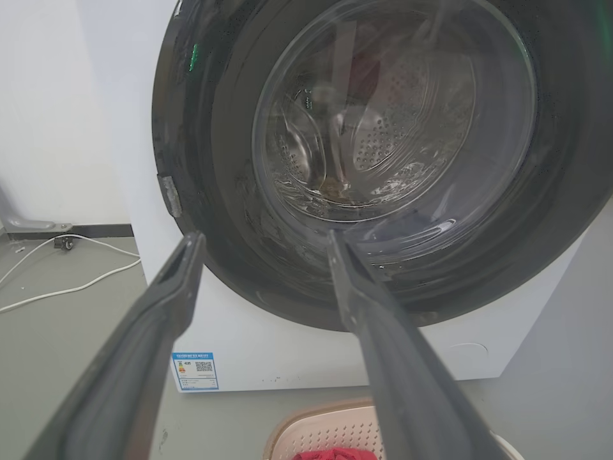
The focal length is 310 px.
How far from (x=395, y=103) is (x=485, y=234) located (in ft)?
0.645

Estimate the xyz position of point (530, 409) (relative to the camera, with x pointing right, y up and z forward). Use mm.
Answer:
(415, -332, 610)

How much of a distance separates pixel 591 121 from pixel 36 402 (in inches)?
37.84

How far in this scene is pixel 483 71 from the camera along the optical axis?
1.119ft

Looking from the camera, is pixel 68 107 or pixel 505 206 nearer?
pixel 505 206

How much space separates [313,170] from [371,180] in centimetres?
8.0

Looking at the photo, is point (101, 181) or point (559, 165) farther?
point (101, 181)

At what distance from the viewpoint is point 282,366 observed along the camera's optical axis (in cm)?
54.7

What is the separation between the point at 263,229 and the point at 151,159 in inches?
5.83

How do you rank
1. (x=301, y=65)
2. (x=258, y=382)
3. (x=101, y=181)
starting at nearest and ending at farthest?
(x=301, y=65) → (x=258, y=382) → (x=101, y=181)

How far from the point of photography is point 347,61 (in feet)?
1.084

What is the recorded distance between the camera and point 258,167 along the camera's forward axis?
35.1 cm

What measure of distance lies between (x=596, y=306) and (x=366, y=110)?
34.56 inches

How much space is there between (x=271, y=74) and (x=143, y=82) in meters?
0.123

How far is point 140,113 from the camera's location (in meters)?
0.294

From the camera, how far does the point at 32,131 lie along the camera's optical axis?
795 mm

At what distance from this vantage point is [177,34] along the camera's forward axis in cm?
24.8

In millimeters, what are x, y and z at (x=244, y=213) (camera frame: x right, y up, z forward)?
(-72, 20, 357)

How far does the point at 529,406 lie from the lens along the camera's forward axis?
61.3 cm

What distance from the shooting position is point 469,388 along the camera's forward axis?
25.09 inches

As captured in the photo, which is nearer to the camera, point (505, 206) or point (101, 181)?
point (505, 206)

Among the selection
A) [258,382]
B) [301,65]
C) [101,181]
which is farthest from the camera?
[101,181]

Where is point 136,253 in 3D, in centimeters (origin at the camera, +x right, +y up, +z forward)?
(-55.7, -7.7, 97.6)
